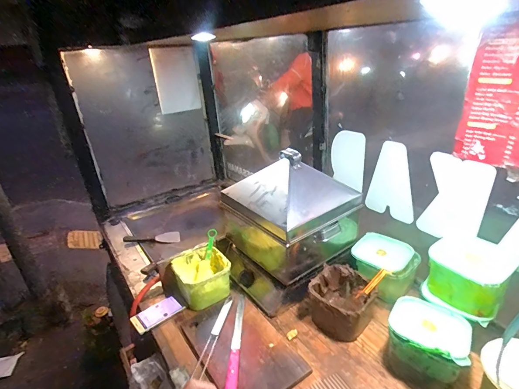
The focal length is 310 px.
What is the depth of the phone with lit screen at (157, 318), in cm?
85.8
